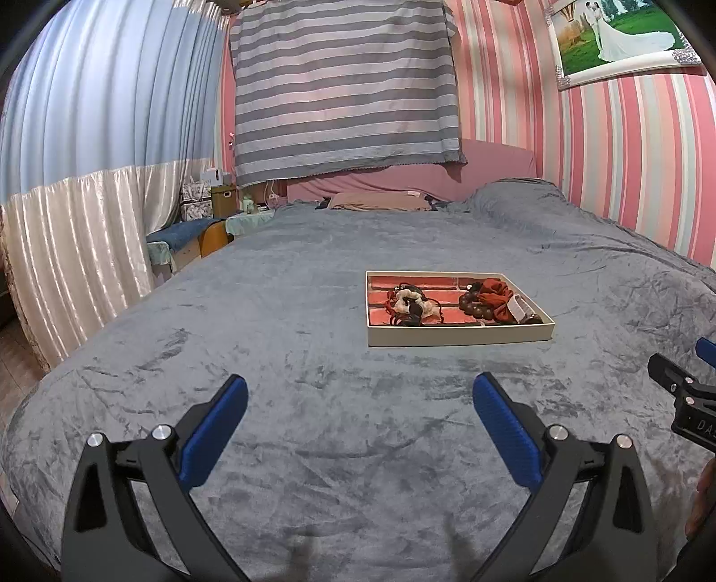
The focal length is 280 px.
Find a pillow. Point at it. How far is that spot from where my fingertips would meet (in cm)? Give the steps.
Where the fingertips would meet: pixel (358, 366), depth ~ 13.1 cm
Pillow: pixel (380, 200), depth ~ 175.8 cm
Forward = object depth - fingertip depth = 175.8 - 13.1 = 162.7 cm
Right of the fingertips ~ 14.4 cm
Down from the fingertips ~ -65.5 cm
Total distance = sqrt(forward**2 + right**2 + down**2) = sqrt(162.7**2 + 14.4**2 + (-65.5)**2) = 176.0 cm
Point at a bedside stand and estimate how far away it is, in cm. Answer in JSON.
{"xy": [210, 232], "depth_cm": 182.6}
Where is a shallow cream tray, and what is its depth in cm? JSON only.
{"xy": [461, 335], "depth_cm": 39.9}
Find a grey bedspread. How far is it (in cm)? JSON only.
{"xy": [313, 425], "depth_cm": 27.9}
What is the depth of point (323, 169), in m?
1.897
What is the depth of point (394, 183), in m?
1.916
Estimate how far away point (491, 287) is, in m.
0.496
